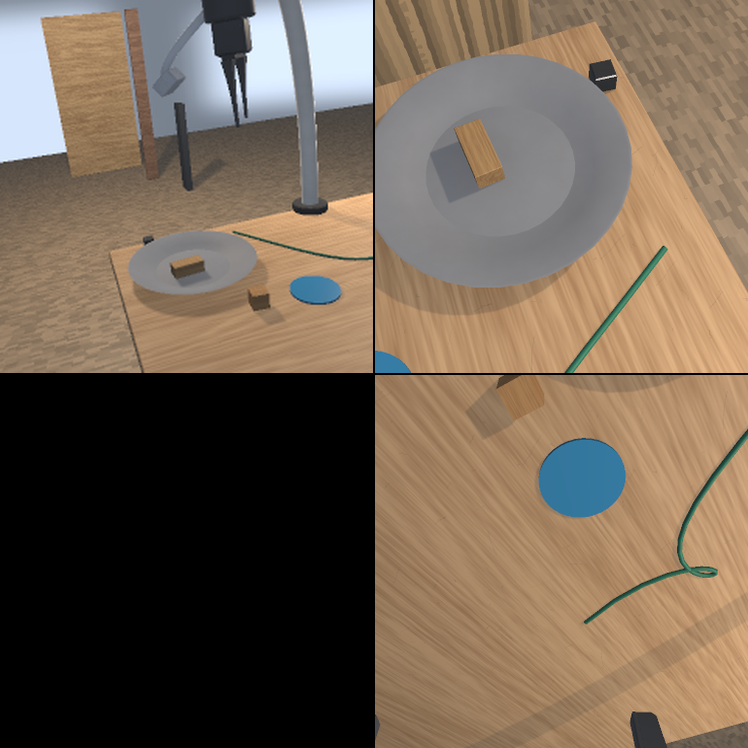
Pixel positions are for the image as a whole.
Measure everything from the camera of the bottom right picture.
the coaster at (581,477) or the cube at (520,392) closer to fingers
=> cube
